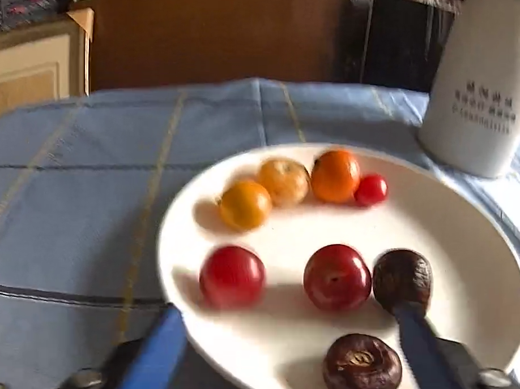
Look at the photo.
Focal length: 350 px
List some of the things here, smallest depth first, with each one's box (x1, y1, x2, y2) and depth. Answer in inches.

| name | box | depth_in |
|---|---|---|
| small red tomato | [199, 245, 265, 309] | 7.1 |
| small red tomato | [303, 244, 371, 311] | 7.4 |
| orange citrus fruit | [218, 179, 272, 231] | 9.4 |
| orange citrus fruit | [257, 158, 310, 207] | 10.6 |
| orange citrus fruit | [311, 149, 360, 203] | 10.7 |
| small red tomato | [354, 174, 388, 208] | 11.3 |

